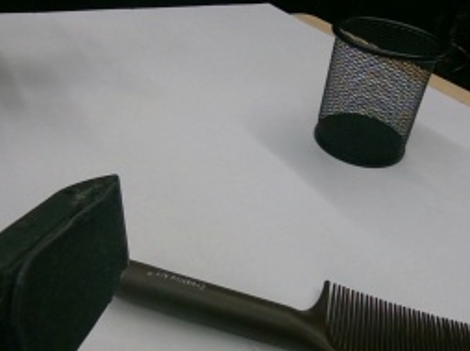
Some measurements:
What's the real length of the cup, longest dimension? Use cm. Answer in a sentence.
My estimate is 12.6 cm.
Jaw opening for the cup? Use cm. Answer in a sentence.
That'd be about 7.5 cm.
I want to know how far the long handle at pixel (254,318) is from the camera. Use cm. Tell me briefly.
Looks like 19.2 cm.
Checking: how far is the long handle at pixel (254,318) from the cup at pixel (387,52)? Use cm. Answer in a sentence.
They're about 19.4 cm apart.
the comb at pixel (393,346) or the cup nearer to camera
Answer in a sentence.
It looks like the comb is nearer.
